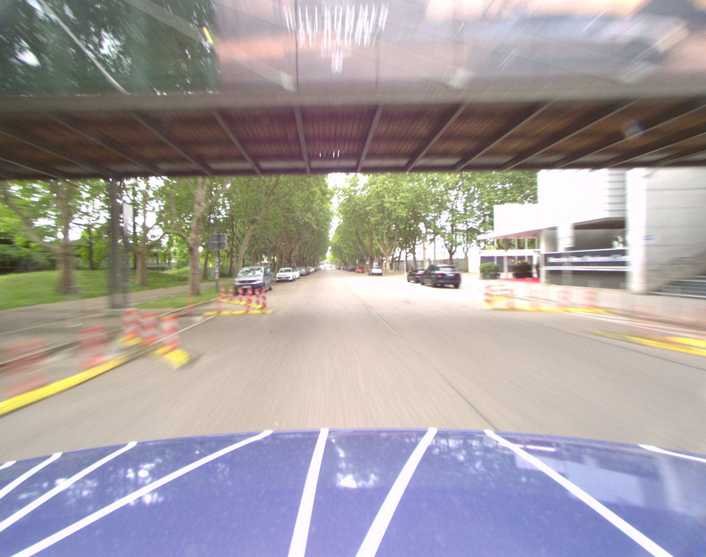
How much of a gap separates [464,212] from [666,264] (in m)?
39.7

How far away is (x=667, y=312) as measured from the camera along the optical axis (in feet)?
40.7

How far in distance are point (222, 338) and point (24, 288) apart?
19.7 m

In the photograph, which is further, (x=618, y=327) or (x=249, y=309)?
(x=249, y=309)

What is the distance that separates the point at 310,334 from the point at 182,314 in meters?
6.92

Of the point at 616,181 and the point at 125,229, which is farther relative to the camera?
the point at 616,181

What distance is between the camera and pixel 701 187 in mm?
16879

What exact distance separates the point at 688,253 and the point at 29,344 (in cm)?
2609

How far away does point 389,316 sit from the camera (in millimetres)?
10334

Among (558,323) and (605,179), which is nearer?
(558,323)

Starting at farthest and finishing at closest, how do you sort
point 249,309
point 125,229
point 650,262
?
point 650,262 > point 249,309 > point 125,229

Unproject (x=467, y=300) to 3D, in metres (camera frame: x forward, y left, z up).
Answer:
(16.23, -5.43, -1.03)

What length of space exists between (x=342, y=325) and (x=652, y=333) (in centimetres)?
795

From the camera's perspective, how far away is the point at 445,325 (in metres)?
9.00

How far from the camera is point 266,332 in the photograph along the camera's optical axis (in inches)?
326

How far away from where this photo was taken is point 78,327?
8.95 meters

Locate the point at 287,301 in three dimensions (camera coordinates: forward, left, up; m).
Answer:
(15.50, 3.31, -1.11)

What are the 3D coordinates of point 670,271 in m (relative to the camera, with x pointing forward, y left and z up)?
(16.99, -15.17, 0.36)

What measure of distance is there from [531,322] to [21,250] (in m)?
38.9

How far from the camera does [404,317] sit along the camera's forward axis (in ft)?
34.0

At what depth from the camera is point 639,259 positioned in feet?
55.9

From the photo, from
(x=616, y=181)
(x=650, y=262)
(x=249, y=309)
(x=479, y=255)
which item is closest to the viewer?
(x=249, y=309)

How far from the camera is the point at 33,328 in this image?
9.04 metres
